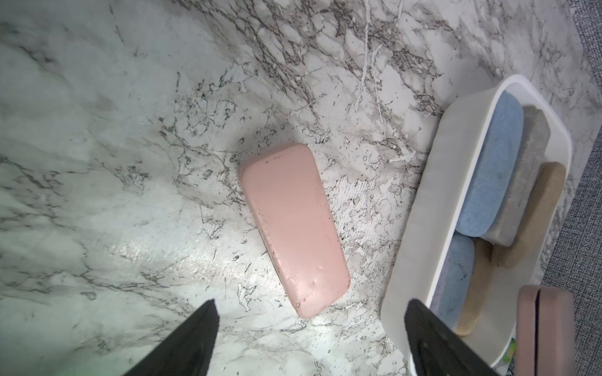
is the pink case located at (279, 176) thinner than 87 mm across yes
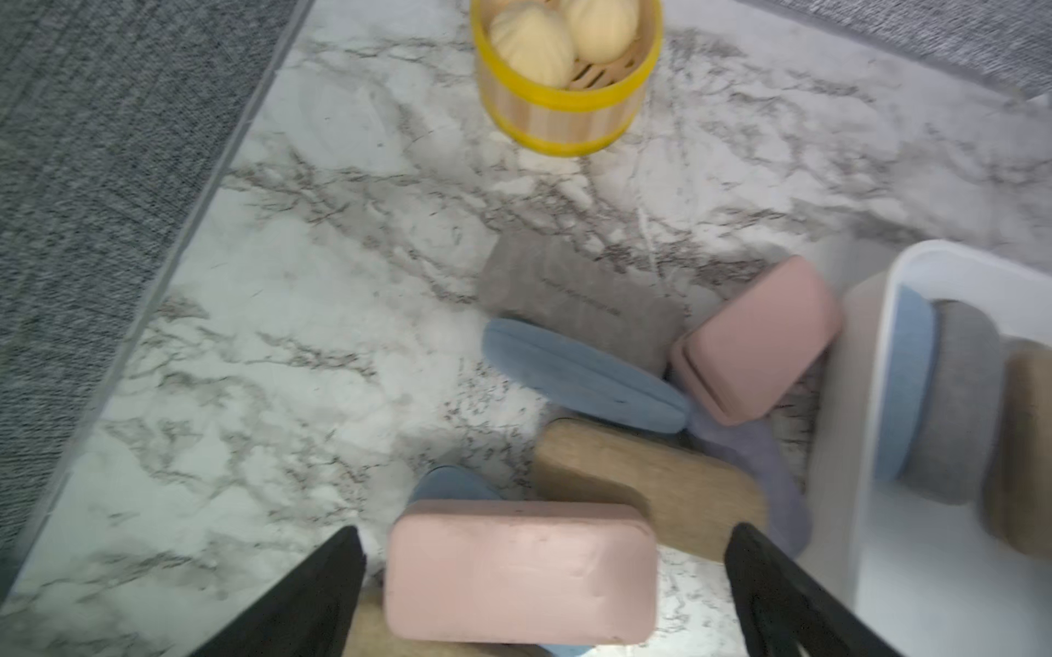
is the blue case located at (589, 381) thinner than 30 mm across no
